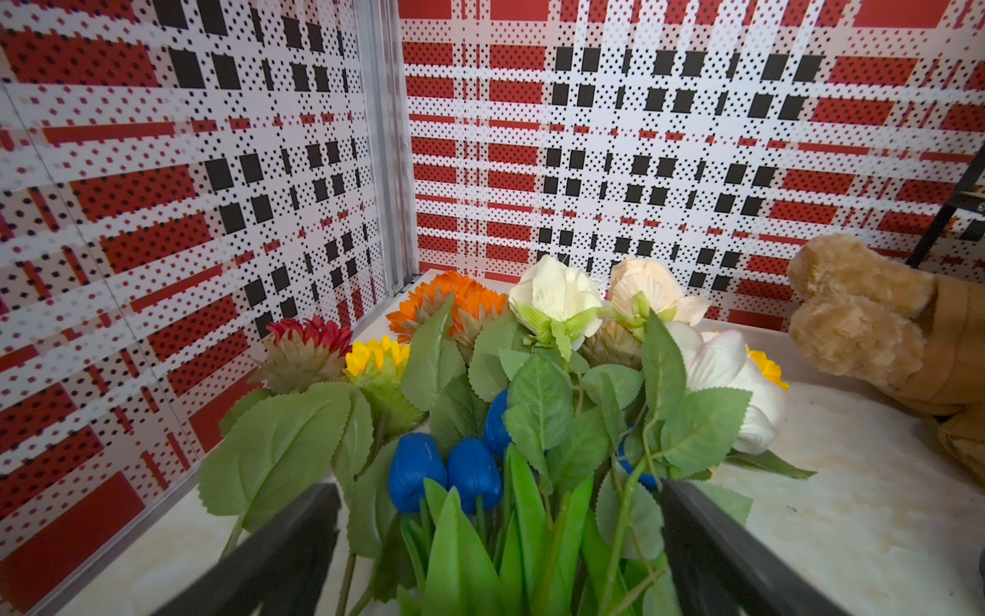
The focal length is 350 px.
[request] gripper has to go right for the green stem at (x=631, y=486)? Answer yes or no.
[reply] Yes.
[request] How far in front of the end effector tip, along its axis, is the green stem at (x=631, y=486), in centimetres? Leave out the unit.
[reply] 7.1
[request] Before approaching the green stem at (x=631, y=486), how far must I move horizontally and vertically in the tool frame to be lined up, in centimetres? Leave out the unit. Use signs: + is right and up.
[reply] [7.7, -8.9]
